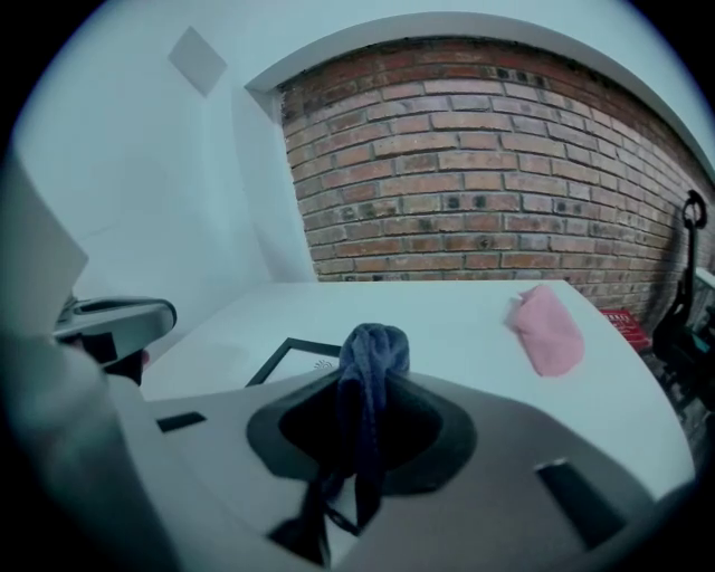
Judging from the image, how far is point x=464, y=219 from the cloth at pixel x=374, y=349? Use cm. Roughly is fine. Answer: 50
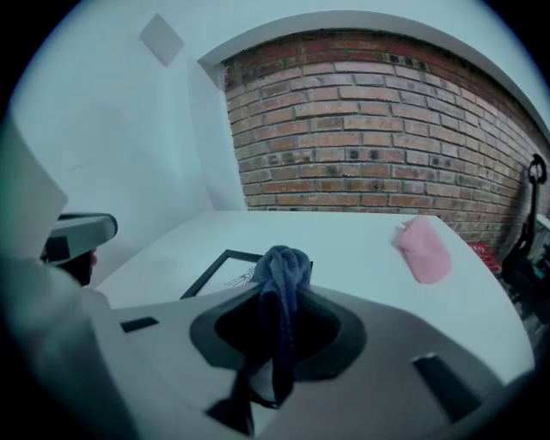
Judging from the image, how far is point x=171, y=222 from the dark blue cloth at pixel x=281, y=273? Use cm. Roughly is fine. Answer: 51
